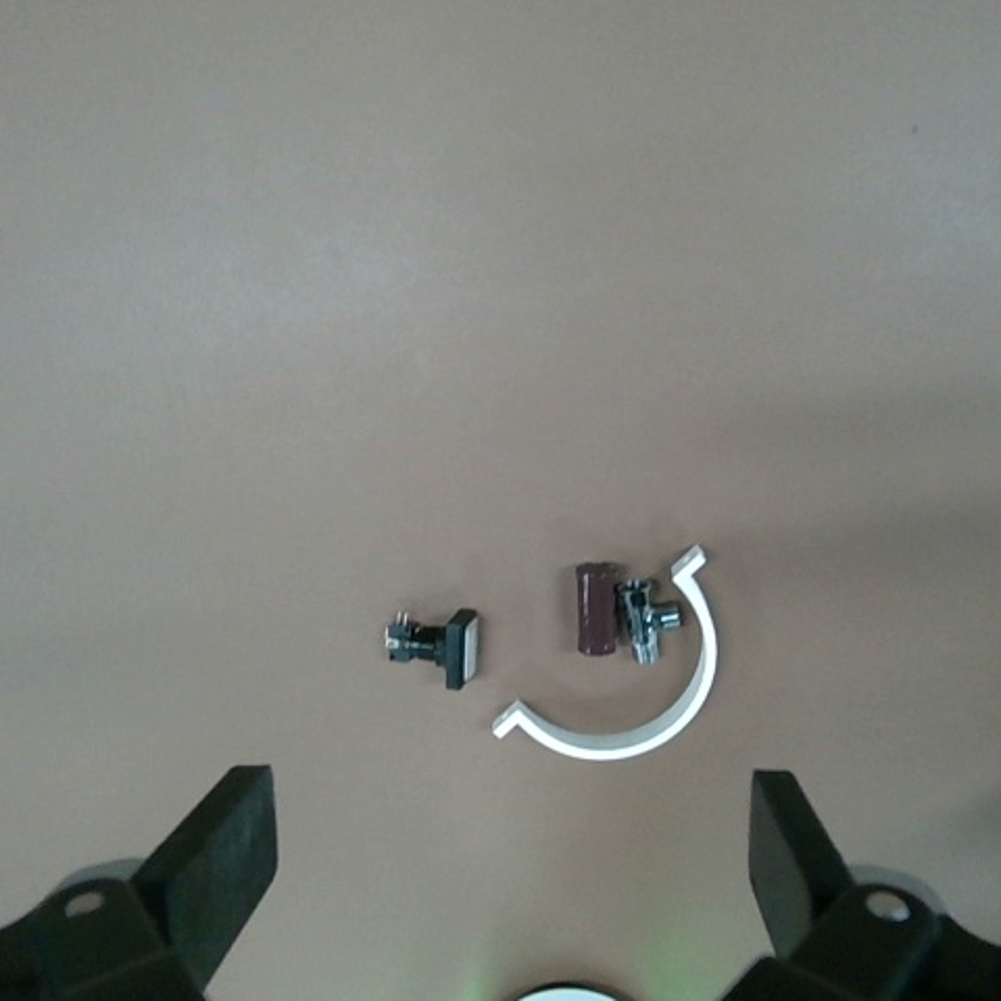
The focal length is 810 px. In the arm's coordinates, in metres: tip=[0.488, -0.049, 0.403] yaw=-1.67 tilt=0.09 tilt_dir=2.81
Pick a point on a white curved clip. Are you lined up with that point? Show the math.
White curved clip: pixel (651, 735)
Spot straight below the gripper: (561, 494)
Gap right in the image ≈ 0.064 m
Gap up in the image ≈ -0.174 m
Image right, in the arm's axes = (cos(yaw), sin(yaw)) = (cos(-1.67), sin(-1.67)) = (-0.099, -0.995)
Image up, in the arm's axes = (-sin(yaw), cos(yaw)) = (0.995, -0.099)
Move = gap right × image right + gap up × image up = 0.064 × (-0.099, -0.995) + (-0.174) × (0.995, -0.099) = (-0.179, -0.046) m
Goal = tip + move = (0.488, -0.049) + (-0.179, -0.046) = (0.309, -0.095) m
Length of the move = √((-0.179)² + (-0.046)²) = 0.185 m
Lined up (within 0.02 m)? 0.185 ≥ 0.02, so no
